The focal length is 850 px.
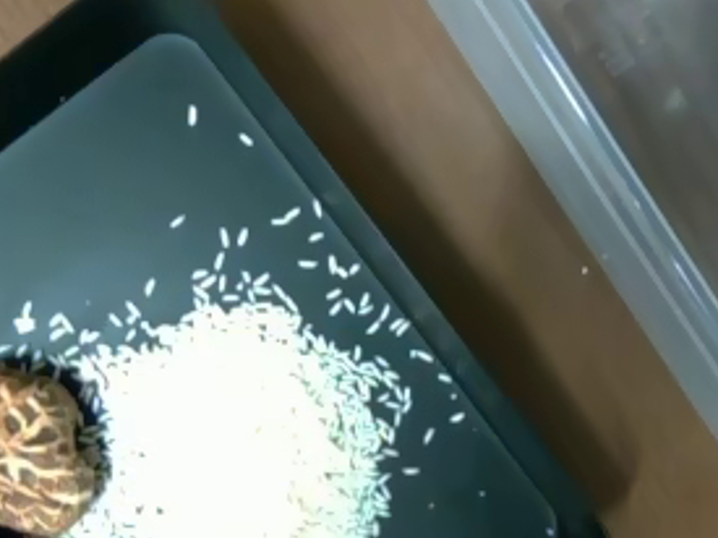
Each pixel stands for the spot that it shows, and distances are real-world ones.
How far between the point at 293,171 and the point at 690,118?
15.5 centimetres

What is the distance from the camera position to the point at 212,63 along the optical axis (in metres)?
0.321

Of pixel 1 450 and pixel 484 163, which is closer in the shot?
pixel 1 450

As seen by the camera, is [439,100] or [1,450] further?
[439,100]

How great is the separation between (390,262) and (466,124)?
6.1 cm

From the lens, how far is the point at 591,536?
1.033 feet

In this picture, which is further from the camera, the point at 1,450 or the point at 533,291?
the point at 533,291

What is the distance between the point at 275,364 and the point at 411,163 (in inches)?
3.63

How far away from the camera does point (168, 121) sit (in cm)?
32.1

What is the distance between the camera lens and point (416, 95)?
32.7 centimetres

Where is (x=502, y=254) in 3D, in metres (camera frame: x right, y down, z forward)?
(0.056, -0.005, 0.328)

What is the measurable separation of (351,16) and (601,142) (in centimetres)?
12.7

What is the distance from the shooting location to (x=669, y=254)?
233 millimetres

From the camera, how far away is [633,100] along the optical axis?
12.88 inches

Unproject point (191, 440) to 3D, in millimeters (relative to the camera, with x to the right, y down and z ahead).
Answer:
(-63, 65, 322)

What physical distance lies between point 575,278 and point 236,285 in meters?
0.131

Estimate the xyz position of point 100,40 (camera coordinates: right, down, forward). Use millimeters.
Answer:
(-92, -81, 311)

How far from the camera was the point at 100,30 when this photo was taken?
0.307 meters

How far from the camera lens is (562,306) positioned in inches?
12.93

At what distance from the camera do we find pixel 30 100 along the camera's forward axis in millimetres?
312

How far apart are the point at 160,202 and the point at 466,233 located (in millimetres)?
116
